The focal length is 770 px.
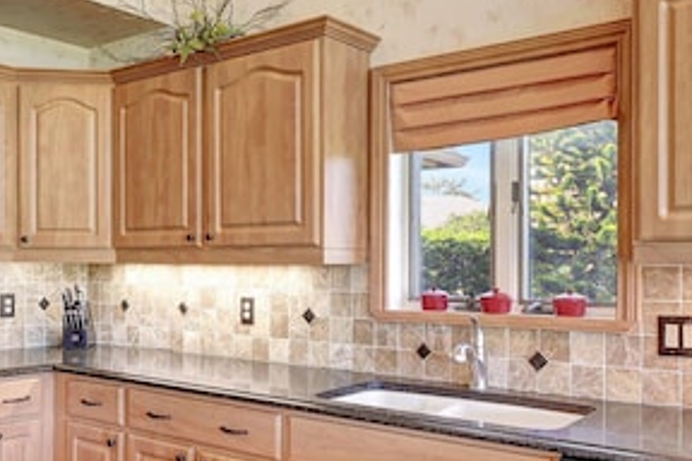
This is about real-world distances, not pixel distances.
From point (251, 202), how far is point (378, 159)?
1.67 ft

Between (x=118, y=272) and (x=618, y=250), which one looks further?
(x=118, y=272)

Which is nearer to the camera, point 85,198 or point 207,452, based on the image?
point 207,452

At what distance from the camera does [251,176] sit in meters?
2.92

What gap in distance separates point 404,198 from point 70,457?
1.72 metres

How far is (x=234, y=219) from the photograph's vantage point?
2.97 m

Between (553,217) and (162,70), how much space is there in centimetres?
169

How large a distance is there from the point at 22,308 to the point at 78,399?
0.86 m

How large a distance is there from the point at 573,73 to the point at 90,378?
2.10 metres

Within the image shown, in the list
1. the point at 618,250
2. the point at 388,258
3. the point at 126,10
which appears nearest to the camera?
the point at 618,250

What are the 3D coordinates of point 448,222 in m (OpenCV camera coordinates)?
(0.38, -0.03, 2.98)

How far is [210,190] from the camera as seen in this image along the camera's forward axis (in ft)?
10.00

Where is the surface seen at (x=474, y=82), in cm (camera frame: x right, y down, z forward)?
(43, -51, 275)

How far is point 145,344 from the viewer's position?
365 cm

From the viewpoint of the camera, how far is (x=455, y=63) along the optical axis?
279 cm

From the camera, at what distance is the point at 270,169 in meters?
2.86

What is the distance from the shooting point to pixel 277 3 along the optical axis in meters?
3.39

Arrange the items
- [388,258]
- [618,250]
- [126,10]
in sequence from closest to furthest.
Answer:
1. [618,250]
2. [388,258]
3. [126,10]

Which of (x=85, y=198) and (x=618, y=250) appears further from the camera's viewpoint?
(x=85, y=198)

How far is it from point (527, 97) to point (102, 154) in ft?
6.09

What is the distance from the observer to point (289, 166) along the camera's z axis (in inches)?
111

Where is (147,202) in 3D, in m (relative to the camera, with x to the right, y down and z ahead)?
(-0.86, -0.12, 3.25)
